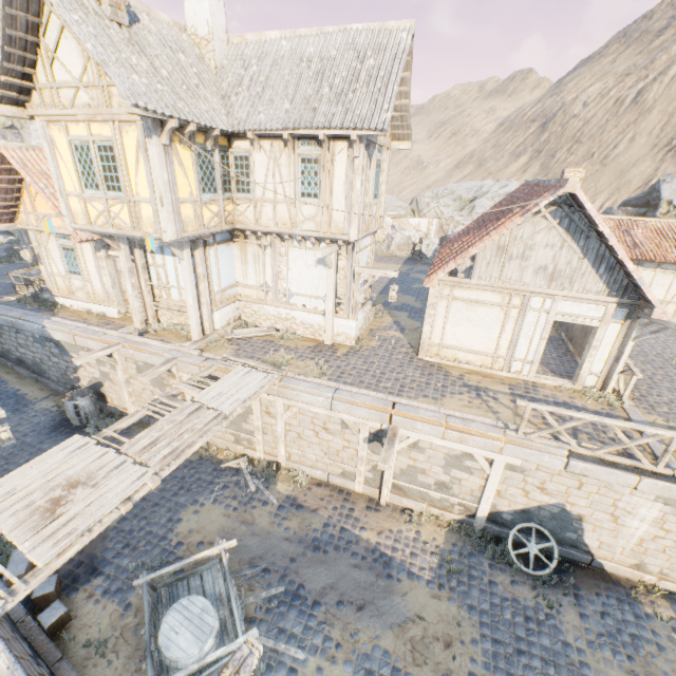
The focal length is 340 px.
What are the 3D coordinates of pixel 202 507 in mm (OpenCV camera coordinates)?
(-4075, 5090, 10148)

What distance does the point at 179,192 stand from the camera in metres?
9.58

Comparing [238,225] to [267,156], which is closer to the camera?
[267,156]

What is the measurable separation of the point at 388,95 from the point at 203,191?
240 inches

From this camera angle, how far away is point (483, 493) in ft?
30.5

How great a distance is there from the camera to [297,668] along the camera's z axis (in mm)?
6949

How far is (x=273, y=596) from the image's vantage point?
8109 mm

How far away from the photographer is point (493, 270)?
10281 mm

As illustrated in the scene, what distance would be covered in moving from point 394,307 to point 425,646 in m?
12.8

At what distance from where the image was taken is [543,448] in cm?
827

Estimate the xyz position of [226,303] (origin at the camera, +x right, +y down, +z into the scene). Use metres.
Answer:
(-4.44, -1.37, 13.46)

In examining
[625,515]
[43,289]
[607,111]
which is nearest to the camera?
[625,515]

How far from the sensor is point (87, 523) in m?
5.82

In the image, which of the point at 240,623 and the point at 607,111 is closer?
the point at 240,623

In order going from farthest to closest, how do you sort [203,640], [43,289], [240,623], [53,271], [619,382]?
[43,289], [53,271], [619,382], [240,623], [203,640]

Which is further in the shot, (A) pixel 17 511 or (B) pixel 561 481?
(B) pixel 561 481

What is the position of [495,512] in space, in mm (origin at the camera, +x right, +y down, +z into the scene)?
(4457, 4933, 9539)

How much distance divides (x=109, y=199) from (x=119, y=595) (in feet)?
33.9

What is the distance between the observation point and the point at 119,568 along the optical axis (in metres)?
8.51

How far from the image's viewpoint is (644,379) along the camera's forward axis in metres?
11.7

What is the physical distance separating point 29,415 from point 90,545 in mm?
7428

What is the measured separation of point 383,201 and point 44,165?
12606 mm

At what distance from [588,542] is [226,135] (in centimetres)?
1580
